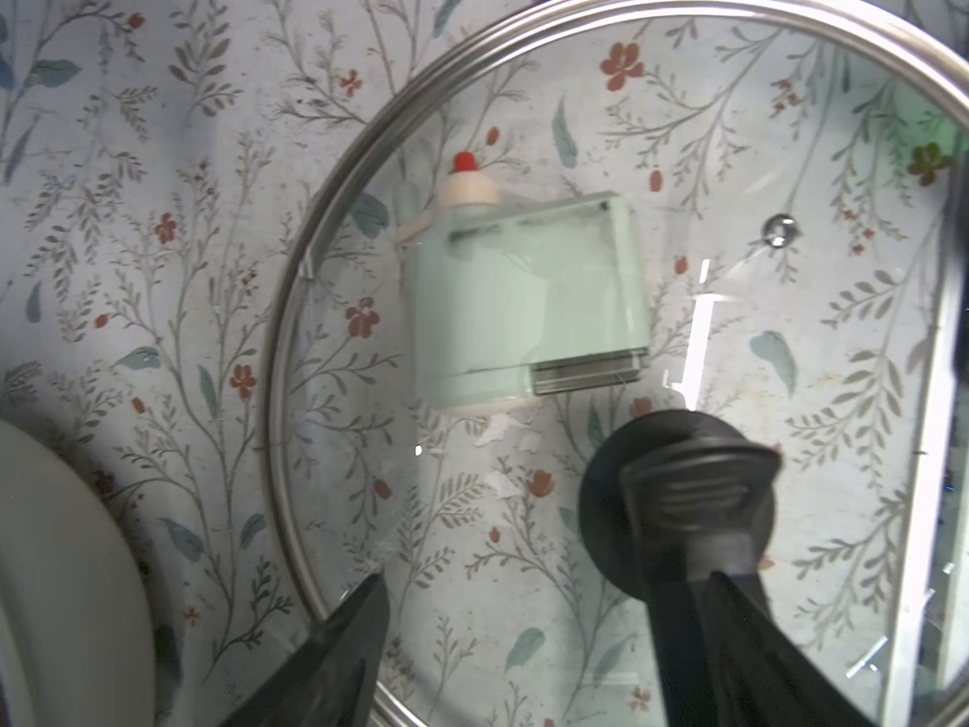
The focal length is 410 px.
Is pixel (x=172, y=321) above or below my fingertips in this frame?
Pixel (x=172, y=321) appears above the fingertips in the frame.
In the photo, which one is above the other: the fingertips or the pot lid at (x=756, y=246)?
The pot lid at (x=756, y=246) appears above the fingertips in the photo.
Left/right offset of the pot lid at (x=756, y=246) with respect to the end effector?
Around 9.0 cm right.
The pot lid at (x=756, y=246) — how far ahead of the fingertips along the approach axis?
Around 11.2 cm to go.
